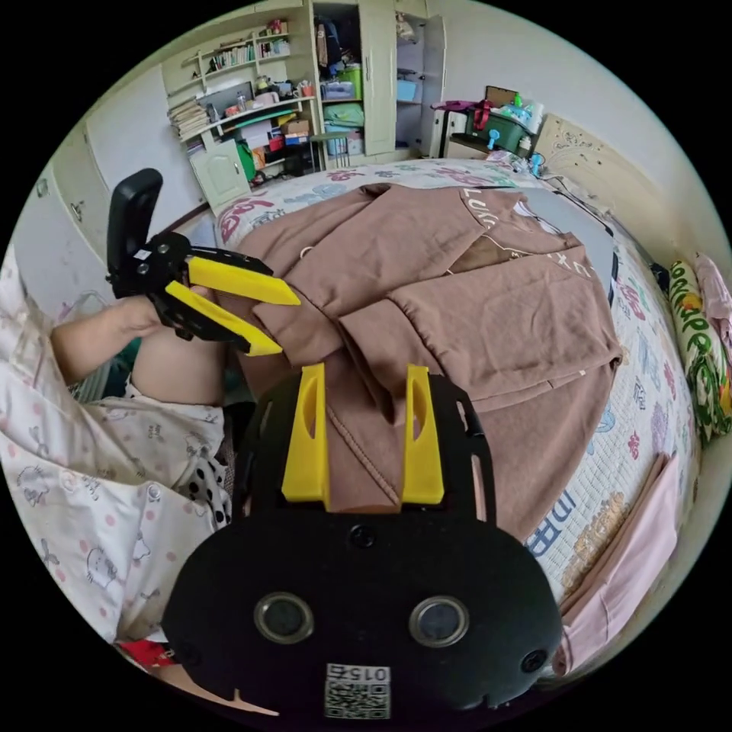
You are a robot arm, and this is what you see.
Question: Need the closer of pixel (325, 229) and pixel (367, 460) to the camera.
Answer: Pixel (367, 460), by the look of it.

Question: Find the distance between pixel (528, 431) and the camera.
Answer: It's 0.224 meters away.

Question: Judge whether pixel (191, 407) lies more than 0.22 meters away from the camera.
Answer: yes

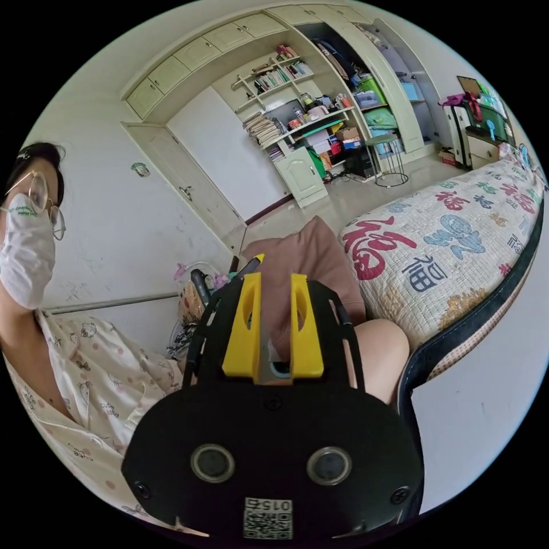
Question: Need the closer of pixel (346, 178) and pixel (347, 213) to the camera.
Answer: Pixel (347, 213), by the look of it.

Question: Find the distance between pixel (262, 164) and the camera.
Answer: It's 2.476 meters away.

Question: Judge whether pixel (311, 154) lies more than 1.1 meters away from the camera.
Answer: yes

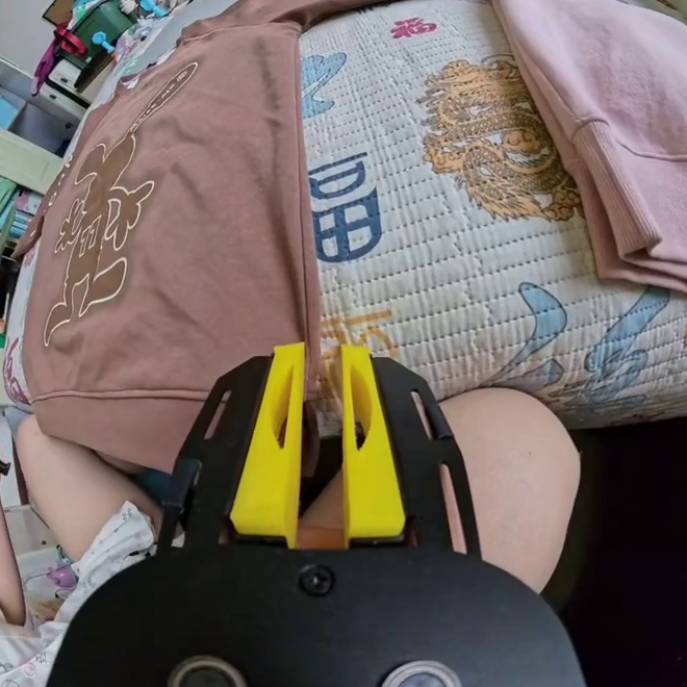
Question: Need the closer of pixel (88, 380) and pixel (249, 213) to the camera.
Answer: Pixel (249, 213), by the look of it.

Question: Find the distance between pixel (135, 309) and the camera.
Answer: It's 0.268 meters away.

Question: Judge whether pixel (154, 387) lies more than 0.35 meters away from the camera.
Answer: no

